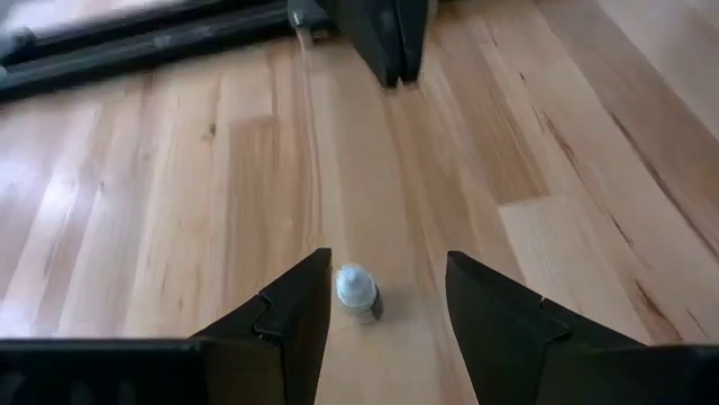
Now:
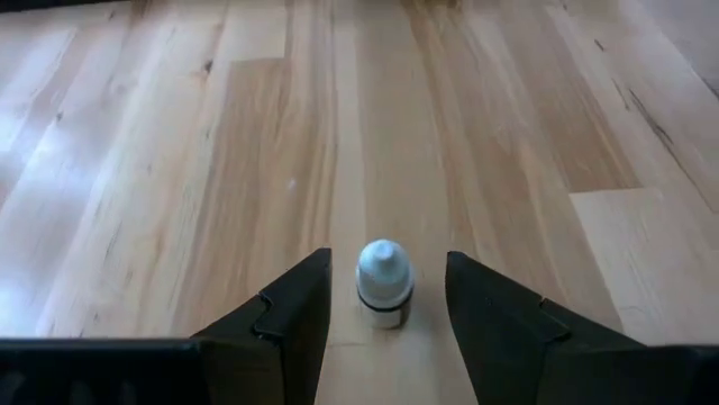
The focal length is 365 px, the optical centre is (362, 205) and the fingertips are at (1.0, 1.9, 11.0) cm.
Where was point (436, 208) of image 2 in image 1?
[398, 227]
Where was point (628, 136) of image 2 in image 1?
[542, 154]
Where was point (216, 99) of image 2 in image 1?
[223, 159]
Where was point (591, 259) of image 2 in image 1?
[512, 256]
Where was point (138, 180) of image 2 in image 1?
[175, 233]
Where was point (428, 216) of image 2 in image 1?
[393, 234]
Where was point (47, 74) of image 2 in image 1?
[85, 149]
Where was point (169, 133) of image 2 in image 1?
[191, 191]
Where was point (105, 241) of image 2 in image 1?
[158, 280]
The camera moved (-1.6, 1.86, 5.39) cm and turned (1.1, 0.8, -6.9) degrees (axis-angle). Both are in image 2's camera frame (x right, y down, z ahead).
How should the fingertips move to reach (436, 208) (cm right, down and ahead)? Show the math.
Same point in image 1: (398, 227)
Lens distortion: small
With the camera's turn undone = (398, 227) rotated by (-1.1, -0.8, 6.9) degrees = (390, 238)
Shift in x = 390 − 436 = -46 px
Pixels from centre = 390 − 362 = 28 px
Depth = (focal length × move right − pixels from centre × move ahead) ÷ shift = (365 × (-1.6) − 28 × 5.39) ÷ (-46) = (-584 − 150.92) ÷ (-46) = -734.92 ÷ (-46) = 16.0 cm
Right of the camera = (x − centre x) × depth ÷ focal length = (436 − 362) × 16.0 ÷ 365 = 3.2 cm
Down from the camera = (y − centre y) × depth ÷ focal length = (208 − 205) × 16.0 ÷ 365 = 0.1 cm
From the fingertips = (right, down, depth) − fingertips = (3.2, 0.1, 16.0) − (1.0, 1.9, 11.0) = (2.2, -1.8, 5.0) cm
Is that point where the fingertips would close? no
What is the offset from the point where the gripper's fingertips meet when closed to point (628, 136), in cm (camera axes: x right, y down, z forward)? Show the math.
Same point in image 1: (542, 154)
Lens distortion: small
With the camera's turn undone = (542, 154) rotated by (-1.1, -0.8, 6.9) degrees = (540, 183)
Shift in x = 540 − 628 = -88 px
Pixels from centre = 540 − 362 = 178 px
Depth = (focal length × move right − pixels from centre × move ahead) ÷ shift = (365 × (-1.6) − 178 × 5.39) ÷ (-88) = (-584 − 959.42) ÷ (-88) = -1543.42 ÷ (-88) = 17.5 cm
Right of the camera ≈ 12.9 cm
Down from the camera ≈ -3.4 cm
From the fingertips = (right, down, depth) − fingertips = (12.9, -3.4, 17.5) − (1.0, 1.9, 11.0) = (11.9, -5.3, 6.5) cm
Is that point where the fingertips would close? no
